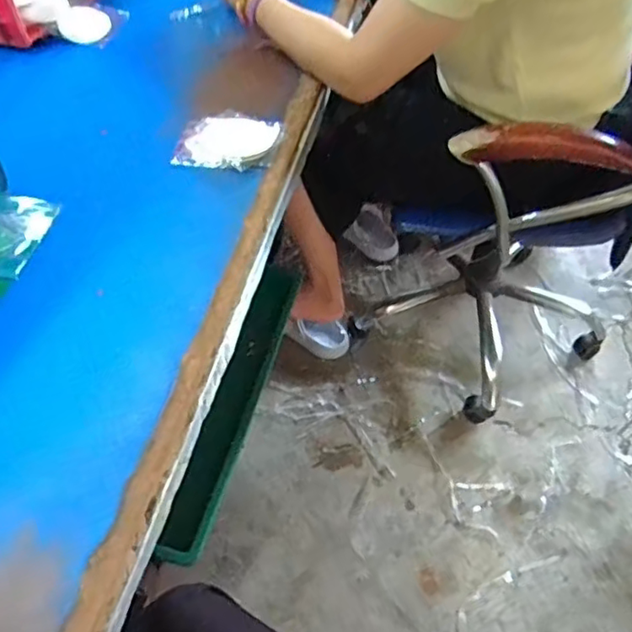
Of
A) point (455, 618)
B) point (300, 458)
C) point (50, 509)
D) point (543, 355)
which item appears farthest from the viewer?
point (543, 355)

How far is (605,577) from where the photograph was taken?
1082 millimetres

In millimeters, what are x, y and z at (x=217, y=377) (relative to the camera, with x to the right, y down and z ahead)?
(-92, 58, 542)

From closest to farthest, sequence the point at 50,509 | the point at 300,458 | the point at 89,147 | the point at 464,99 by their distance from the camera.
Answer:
the point at 50,509 → the point at 89,147 → the point at 464,99 → the point at 300,458

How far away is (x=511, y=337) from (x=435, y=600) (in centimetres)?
64.9

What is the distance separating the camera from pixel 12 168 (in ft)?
2.198

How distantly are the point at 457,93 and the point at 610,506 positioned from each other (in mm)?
858

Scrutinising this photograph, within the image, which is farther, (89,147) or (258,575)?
(258,575)

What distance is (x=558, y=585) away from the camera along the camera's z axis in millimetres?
1076

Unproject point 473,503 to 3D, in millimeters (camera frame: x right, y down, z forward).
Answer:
(319, 380, 1177)

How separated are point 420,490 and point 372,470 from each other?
106 millimetres

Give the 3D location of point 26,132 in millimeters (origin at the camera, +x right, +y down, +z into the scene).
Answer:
(-356, -226, 714)

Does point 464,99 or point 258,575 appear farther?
point 258,575

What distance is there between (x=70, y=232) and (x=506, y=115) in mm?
628

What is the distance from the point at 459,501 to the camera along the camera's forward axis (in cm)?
117.7

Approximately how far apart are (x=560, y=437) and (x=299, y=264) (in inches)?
27.11

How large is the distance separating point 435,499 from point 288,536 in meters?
0.304

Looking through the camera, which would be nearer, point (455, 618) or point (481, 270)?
point (455, 618)

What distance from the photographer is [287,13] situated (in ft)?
2.521

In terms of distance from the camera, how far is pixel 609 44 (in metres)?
0.770

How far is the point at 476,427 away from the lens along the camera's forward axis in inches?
50.47

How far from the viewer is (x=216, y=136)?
2.330 feet

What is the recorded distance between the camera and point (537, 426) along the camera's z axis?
127.6cm
